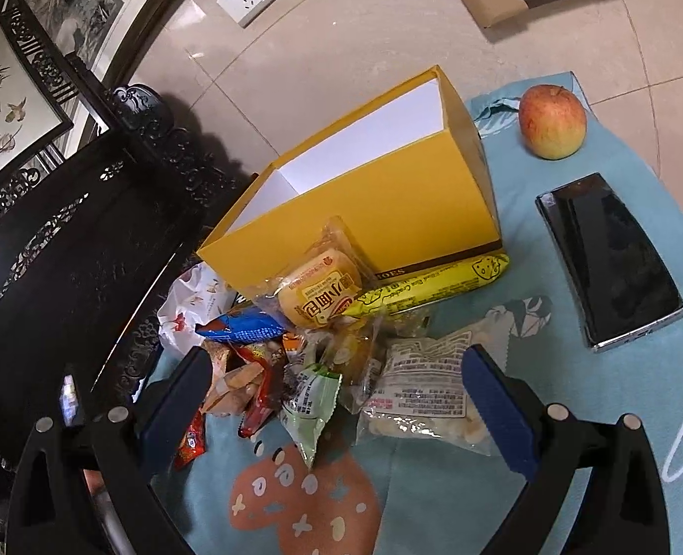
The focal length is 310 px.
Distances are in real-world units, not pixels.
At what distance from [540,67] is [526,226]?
1.244ft

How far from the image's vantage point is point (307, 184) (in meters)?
0.51

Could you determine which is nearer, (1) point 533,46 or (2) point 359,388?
(2) point 359,388

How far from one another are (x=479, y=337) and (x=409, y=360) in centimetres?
4.5

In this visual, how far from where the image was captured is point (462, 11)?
32.3cm

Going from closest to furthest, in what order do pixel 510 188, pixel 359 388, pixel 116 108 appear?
pixel 359 388, pixel 510 188, pixel 116 108

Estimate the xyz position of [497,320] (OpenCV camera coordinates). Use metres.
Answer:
(0.112, 0.032, 0.201)

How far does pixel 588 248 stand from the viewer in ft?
0.56

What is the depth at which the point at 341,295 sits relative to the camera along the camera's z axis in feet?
0.81

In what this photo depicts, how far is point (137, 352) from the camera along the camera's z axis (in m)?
0.43

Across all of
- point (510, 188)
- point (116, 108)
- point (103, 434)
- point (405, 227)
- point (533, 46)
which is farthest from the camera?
point (116, 108)

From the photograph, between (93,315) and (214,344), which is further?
(93,315)

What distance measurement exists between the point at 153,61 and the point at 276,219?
58.4cm

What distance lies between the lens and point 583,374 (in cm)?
13.4

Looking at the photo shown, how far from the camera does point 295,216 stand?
25.9 centimetres

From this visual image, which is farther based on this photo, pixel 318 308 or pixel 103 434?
pixel 318 308

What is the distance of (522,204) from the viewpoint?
0.25 metres

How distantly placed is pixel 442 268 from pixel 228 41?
56.1cm

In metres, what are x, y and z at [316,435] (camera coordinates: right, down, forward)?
(-0.017, 0.111, 0.195)

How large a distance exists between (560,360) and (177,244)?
66.2 cm

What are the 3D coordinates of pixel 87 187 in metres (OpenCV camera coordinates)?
(-0.496, -0.168, 0.428)

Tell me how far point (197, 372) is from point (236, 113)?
0.61 metres

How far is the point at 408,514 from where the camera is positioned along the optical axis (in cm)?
14.2
